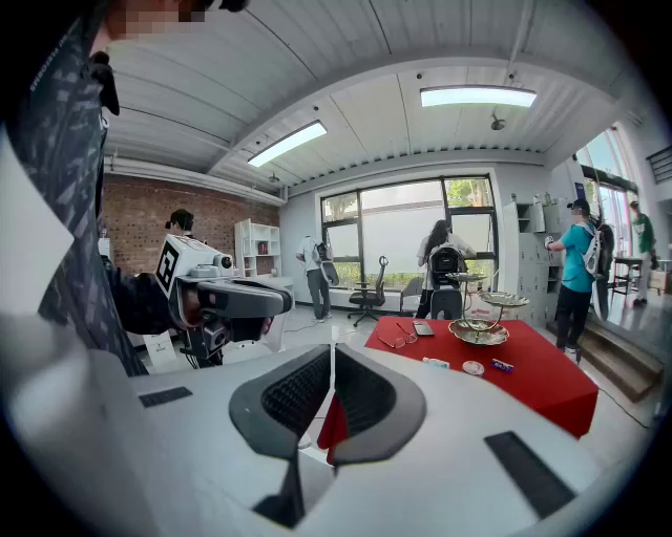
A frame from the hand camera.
Please tell me the depth of the point at (448, 236) as seen from the camera. Roughly is fine. Reply in plain English.
Answer: From the lens, the point at (448, 236) is about 1.4 metres away.
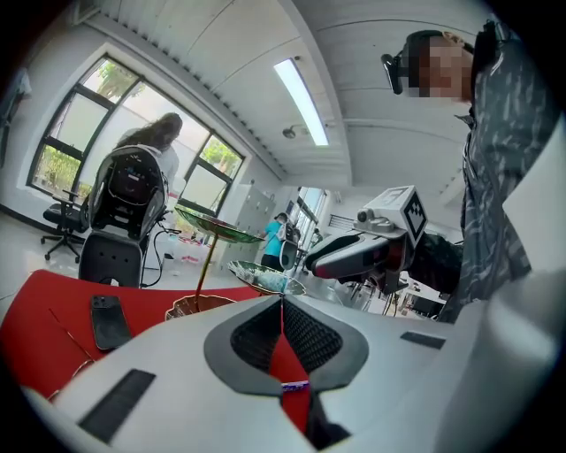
Please tell me the depth of the point at (277, 278) as seen from the camera. Roughly is fine. Reply in plain English.
Answer: From the lens, the point at (277, 278) is about 0.3 metres away.
